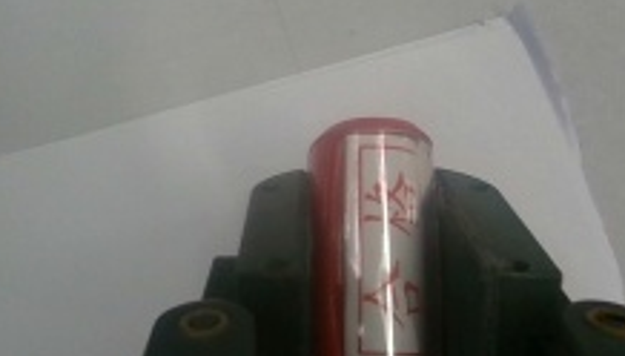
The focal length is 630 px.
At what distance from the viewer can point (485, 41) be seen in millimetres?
154

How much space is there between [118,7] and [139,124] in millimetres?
33

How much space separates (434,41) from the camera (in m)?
0.154

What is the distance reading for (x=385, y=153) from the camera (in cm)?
9.4

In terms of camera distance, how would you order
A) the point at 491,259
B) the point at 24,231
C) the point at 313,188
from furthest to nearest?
the point at 24,231
the point at 313,188
the point at 491,259

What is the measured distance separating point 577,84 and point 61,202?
12.6 cm

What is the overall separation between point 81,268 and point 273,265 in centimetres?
7.4

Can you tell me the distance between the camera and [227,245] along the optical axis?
137mm

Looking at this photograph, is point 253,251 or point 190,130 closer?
point 253,251

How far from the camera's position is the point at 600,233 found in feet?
0.464

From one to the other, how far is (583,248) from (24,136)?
0.131 meters

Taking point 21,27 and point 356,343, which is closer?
point 356,343

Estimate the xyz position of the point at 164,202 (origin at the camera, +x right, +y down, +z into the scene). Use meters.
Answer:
(-0.033, 0.006, 0.140)

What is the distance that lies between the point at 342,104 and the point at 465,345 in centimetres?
8.0

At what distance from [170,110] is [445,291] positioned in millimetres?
85

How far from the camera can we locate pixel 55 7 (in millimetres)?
155

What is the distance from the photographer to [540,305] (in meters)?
0.073

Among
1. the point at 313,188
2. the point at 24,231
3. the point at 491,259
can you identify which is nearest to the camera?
the point at 491,259

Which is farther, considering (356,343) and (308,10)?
(308,10)

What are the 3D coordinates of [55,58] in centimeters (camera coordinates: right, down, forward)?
(-6.2, -2.9, 15.1)

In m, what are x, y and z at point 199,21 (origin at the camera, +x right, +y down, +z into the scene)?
(-0.028, -0.039, 0.155)

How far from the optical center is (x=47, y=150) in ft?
0.468

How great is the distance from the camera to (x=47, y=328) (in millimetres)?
132
